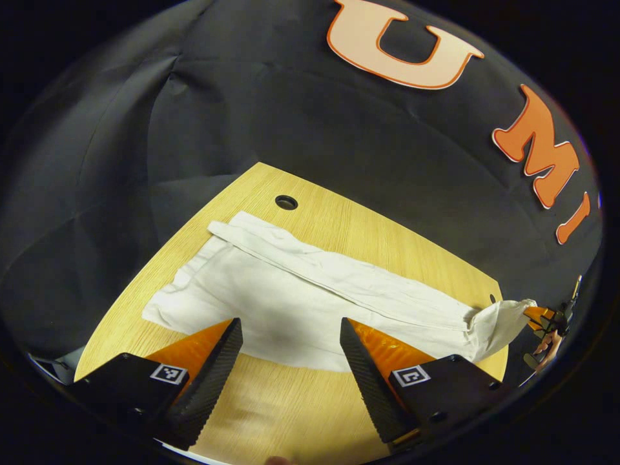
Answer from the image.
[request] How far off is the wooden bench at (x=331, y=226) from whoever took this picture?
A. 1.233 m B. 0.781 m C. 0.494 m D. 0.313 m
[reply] C
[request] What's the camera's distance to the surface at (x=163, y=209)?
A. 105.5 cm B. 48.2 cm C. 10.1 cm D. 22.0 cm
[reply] B
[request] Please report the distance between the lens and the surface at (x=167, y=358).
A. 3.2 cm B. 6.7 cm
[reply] B
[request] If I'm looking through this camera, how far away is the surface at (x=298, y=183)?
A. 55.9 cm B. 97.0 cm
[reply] A
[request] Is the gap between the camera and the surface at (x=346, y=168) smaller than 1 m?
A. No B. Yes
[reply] B
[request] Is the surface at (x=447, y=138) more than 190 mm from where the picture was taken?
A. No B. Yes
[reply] B
